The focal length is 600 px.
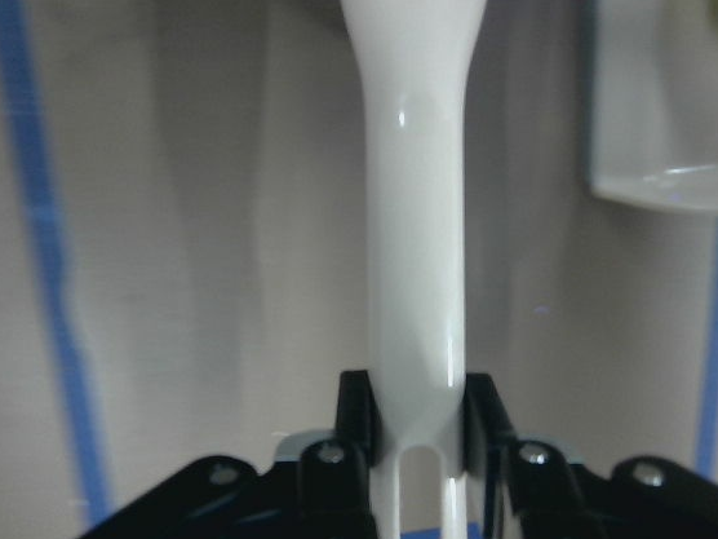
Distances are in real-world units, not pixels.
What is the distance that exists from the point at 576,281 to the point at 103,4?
0.18 meters

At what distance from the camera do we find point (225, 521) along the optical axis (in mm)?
97

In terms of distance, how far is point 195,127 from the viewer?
0.629 feet

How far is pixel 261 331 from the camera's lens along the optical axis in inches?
8.28

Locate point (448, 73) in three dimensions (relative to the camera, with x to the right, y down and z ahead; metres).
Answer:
(0.021, -0.045, 0.138)

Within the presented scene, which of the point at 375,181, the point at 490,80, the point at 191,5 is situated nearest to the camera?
the point at 375,181

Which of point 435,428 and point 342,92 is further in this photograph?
point 342,92

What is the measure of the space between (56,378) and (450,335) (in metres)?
0.14

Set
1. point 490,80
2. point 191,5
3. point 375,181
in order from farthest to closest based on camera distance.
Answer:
point 490,80
point 191,5
point 375,181

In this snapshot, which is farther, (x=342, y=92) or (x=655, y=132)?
(x=655, y=132)

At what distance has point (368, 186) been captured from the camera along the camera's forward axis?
0.478 ft

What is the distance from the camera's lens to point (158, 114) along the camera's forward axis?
0.620 feet

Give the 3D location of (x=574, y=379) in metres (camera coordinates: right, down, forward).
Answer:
(0.084, 0.043, 0.235)

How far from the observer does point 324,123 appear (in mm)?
198

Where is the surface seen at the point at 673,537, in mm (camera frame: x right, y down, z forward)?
(51, 43, 96)

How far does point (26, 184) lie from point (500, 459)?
160mm

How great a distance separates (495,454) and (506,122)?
126 millimetres

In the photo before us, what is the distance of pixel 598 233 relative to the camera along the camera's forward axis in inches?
8.75

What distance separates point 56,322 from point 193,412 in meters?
0.05

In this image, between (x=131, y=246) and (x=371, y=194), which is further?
(x=131, y=246)

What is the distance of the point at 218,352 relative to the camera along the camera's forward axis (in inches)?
8.25

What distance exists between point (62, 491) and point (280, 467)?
0.14 m

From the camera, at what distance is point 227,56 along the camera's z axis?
188 millimetres
